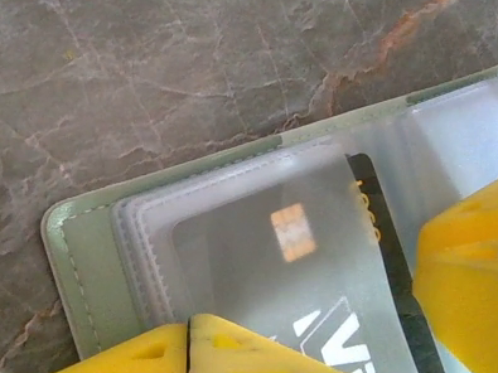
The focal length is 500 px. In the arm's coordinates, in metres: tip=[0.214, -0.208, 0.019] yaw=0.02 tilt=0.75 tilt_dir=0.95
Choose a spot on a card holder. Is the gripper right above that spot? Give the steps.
Card holder: pixel (73, 274)
Where the gripper would land: (171, 333)
Offset right in the image ≈ -0.021 m
Offset up in the image ≈ 0.013 m
Image right, in the arm's axes = (cos(yaw), sin(yaw)) = (cos(0.02), sin(0.02)) = (1.000, 0.020)
Image up, in the arm's axes = (-sin(yaw), cos(yaw)) = (-0.020, 1.000)
Move = offset right × image right + offset up × image up = -0.021 × (1.000, 0.020) + 0.013 × (-0.020, 1.000) = (-0.021, 0.013) m
Target = tip + move = (0.214, -0.208) + (-0.021, 0.013) = (0.193, -0.195) m
Length of the move = √((-0.021)² + 0.013²) = 0.025 m
Lined up (within 0.02 m)? 0.025 ≥ 0.02, so no
